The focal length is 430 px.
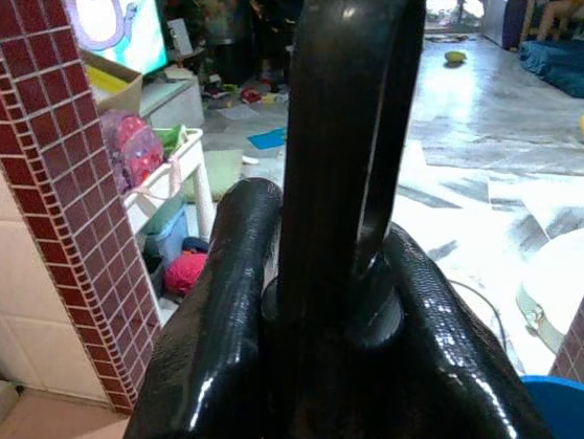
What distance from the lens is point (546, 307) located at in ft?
3.408

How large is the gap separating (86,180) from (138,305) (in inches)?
12.26

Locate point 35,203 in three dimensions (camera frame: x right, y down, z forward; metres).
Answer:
(-0.404, -0.025, 0.656)

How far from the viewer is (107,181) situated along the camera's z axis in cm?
78.8

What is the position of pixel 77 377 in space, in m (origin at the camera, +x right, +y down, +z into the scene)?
(-0.466, 0.344, 0.914)

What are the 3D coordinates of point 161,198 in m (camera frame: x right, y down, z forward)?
(-0.323, -0.053, 1.043)

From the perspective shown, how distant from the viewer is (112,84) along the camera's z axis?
117.4 centimetres

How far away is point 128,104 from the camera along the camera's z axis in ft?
3.737

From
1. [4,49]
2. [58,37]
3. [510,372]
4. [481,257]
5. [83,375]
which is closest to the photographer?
[510,372]

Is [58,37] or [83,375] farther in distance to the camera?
[83,375]

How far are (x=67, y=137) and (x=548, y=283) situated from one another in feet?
3.795

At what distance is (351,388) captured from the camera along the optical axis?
0.213ft

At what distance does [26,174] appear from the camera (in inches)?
24.73

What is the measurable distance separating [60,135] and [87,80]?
4.84 inches

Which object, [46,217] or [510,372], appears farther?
[46,217]

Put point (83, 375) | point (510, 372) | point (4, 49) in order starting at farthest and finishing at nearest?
point (83, 375)
point (4, 49)
point (510, 372)

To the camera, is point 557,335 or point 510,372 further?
point 557,335

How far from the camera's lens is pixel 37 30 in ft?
1.996

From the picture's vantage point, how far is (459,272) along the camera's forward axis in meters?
1.266

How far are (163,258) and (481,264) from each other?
3.122 ft

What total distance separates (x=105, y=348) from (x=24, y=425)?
1.045 feet

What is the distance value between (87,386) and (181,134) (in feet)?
2.250

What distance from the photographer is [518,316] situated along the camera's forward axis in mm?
1107
